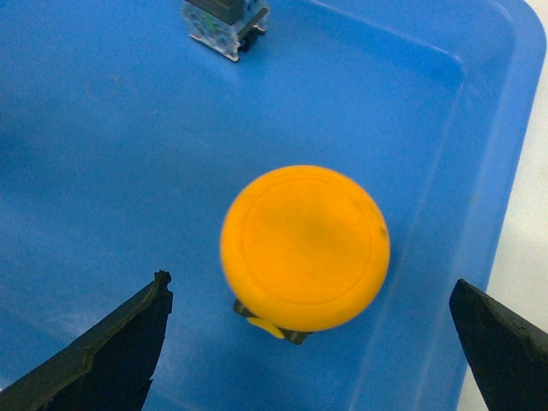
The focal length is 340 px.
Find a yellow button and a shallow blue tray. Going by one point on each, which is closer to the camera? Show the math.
Yellow button: at (305, 243), depth ≈ 7.9 cm
Shallow blue tray: at (135, 132), depth ≈ 16.9 cm
Compare the depths: 7.9 < 16.9
Closer: yellow button
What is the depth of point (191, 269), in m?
0.145
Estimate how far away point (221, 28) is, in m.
0.170
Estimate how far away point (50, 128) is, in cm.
16.9
